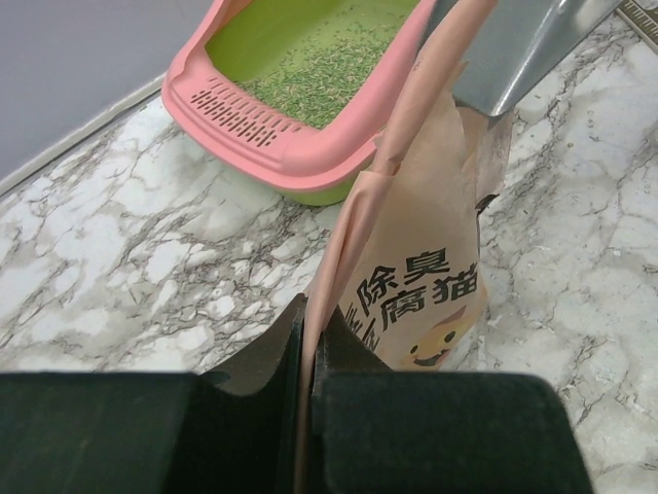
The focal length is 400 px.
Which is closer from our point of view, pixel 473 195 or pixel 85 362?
pixel 473 195

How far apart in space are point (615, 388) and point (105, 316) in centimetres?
49.4

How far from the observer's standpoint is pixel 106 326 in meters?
0.433

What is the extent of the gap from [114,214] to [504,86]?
467 millimetres

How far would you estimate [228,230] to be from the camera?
1.497 feet

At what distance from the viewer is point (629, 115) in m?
0.425

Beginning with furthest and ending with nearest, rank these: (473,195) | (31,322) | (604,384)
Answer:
(31,322) → (604,384) → (473,195)

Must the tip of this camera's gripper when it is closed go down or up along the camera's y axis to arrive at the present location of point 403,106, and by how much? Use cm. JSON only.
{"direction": "up", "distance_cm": 5.8}

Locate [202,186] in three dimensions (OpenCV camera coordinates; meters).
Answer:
(-0.159, -0.080, 0.491)

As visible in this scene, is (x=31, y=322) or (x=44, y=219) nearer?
(x=31, y=322)

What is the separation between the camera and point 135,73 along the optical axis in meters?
0.582

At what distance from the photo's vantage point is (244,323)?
405 mm

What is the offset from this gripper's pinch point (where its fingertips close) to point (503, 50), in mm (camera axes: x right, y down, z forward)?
(92, -118, 49)

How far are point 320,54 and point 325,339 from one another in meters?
0.530

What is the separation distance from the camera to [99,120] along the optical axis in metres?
0.586

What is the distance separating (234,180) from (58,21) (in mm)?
294

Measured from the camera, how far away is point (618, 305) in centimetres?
34.8

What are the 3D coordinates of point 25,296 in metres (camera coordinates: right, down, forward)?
(-0.363, 0.052, 0.470)

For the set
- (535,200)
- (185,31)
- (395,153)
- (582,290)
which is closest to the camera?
(395,153)

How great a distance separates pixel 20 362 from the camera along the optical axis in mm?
434

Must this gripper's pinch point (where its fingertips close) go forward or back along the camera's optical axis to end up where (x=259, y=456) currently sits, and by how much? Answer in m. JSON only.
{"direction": "back", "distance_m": 0.093}

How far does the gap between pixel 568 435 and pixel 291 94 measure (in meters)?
0.540

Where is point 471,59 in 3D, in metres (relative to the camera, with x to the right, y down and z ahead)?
(0.070, -0.098, 0.203)

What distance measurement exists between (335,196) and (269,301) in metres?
0.126

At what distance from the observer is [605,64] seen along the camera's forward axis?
0.459 meters

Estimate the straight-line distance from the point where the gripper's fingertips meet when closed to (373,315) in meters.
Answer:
0.035
